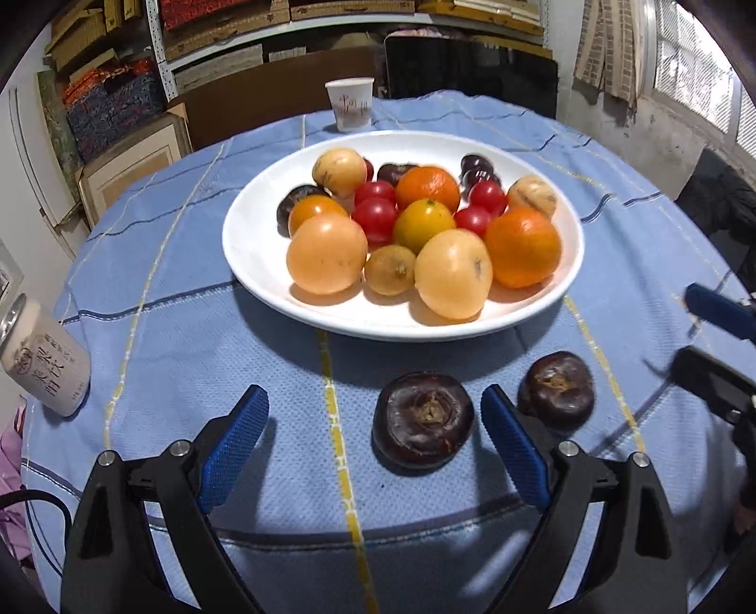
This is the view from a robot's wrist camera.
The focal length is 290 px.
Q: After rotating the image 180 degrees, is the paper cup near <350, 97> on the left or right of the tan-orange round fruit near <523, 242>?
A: right
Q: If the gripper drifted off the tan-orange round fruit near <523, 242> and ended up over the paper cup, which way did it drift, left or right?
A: left
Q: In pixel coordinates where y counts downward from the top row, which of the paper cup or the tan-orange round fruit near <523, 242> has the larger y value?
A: the tan-orange round fruit
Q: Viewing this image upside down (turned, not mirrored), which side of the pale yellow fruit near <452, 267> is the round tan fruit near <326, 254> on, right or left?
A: right
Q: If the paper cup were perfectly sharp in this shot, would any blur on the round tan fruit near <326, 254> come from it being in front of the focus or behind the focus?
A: in front of the focus
